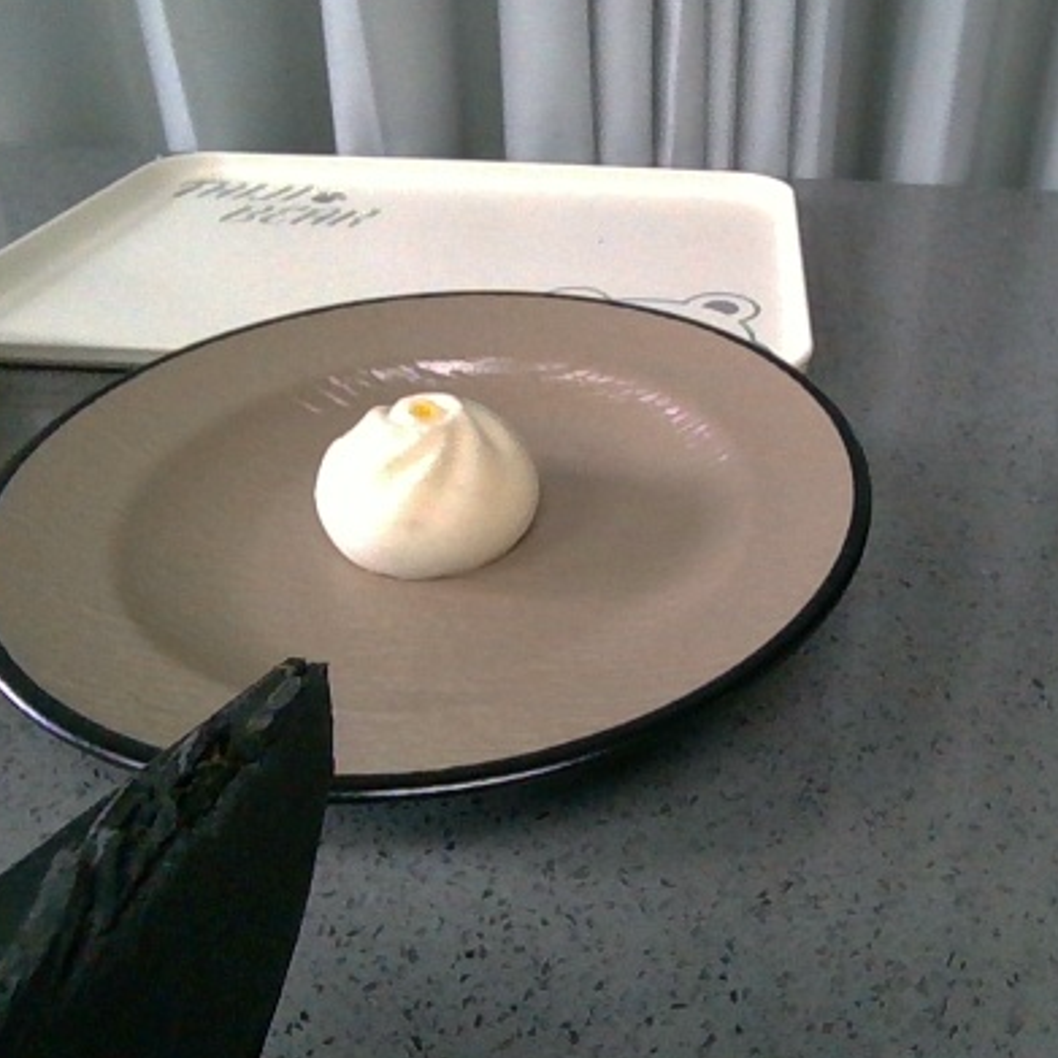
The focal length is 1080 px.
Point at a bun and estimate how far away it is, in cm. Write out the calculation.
Location: (426, 485)
Opposite edges: (324, 525), (527, 451)
Size in the image = √((527 − 324)² + (525 − 451)²) = 216 px
Actual size ≈ 5.6 cm
Distance = focal length × actual size / size in the image = 1080 × 5.6 / 216 = 28.0 cm
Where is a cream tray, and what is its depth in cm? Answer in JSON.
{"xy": [466, 236], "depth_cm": 58.4}
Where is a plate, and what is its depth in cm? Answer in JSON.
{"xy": [683, 520], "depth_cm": 30.0}
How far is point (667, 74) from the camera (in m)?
0.661
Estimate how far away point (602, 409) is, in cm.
34.7
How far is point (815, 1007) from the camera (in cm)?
20.4
